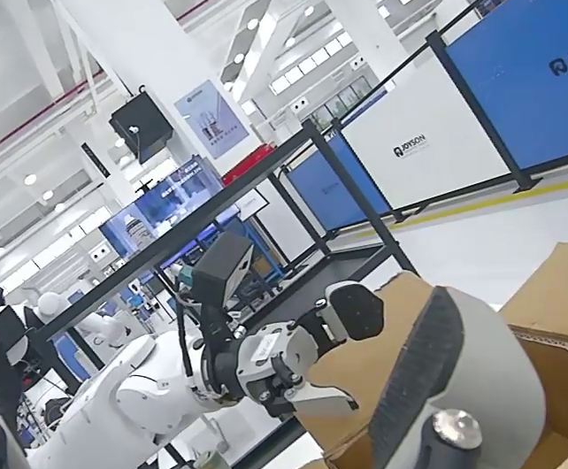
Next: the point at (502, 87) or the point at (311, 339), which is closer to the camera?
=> the point at (311, 339)
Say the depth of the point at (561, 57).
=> 2.5 m
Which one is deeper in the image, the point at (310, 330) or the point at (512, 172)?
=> the point at (512, 172)
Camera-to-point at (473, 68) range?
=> 2.9 m
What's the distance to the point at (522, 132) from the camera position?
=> 2.9 m
